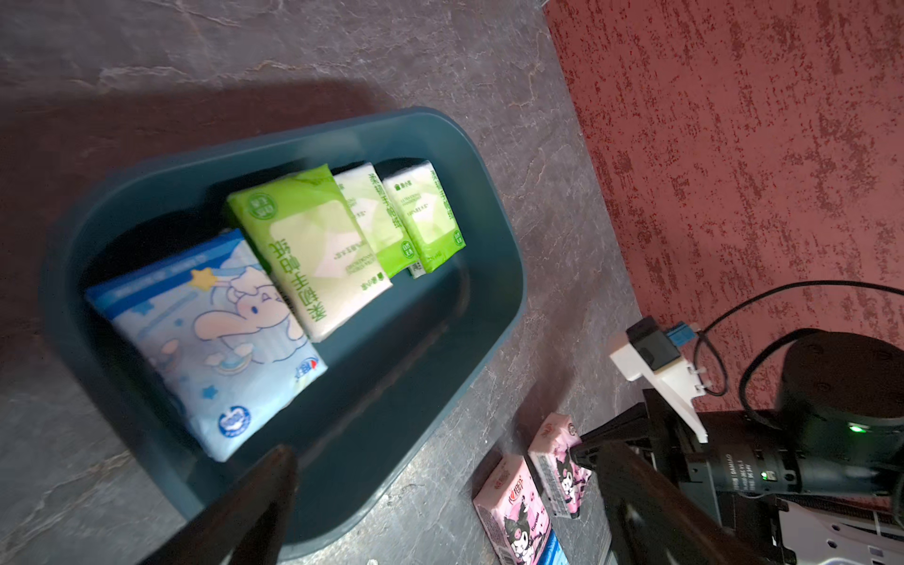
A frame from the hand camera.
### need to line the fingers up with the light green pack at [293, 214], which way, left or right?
Left, judging by the image.

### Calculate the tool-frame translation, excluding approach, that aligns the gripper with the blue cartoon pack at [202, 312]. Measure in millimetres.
Move 95 millimetres to the left and 22 millimetres up.

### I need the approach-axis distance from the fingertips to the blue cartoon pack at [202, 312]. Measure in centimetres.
Estimated 4.3 centimetres.

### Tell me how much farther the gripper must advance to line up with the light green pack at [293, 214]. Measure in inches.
Approx. 3.5 inches.

